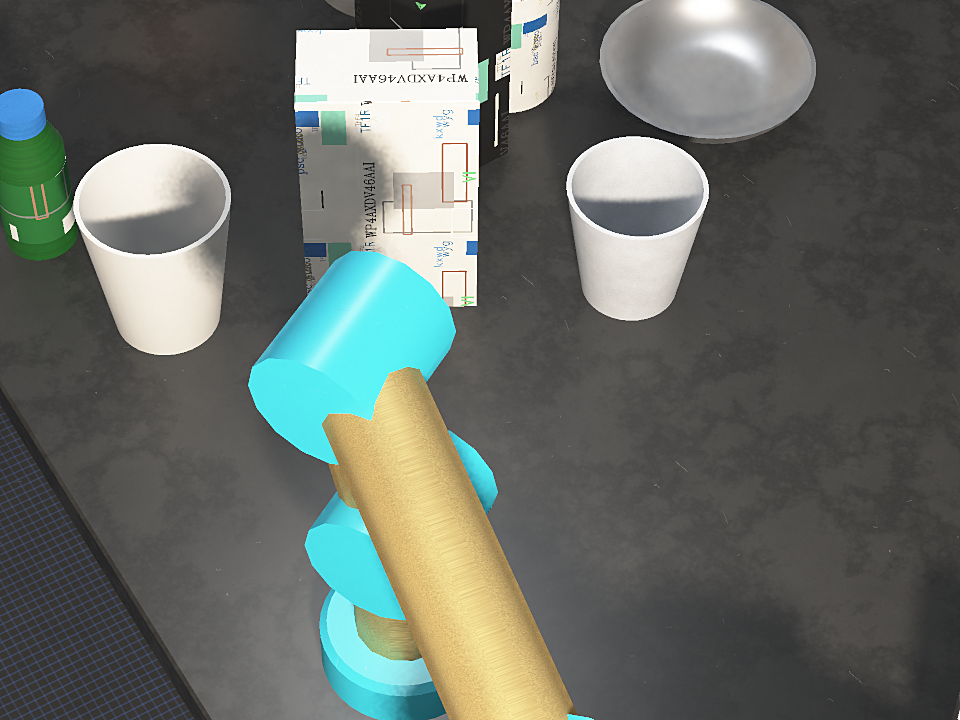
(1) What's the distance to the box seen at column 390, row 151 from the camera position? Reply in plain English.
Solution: It's 1.37 m away.
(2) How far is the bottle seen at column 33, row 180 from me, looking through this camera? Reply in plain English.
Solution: 1.44 m, roughly.
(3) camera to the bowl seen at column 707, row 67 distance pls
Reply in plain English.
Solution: Its depth is about 1.60 m.
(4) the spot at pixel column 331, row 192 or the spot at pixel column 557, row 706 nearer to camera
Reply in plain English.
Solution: The spot at pixel column 557, row 706, it seems.
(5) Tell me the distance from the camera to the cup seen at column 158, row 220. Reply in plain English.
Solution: Looks like 1.45 m.
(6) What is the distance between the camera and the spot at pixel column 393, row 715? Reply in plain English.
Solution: 1.28 m from the camera.
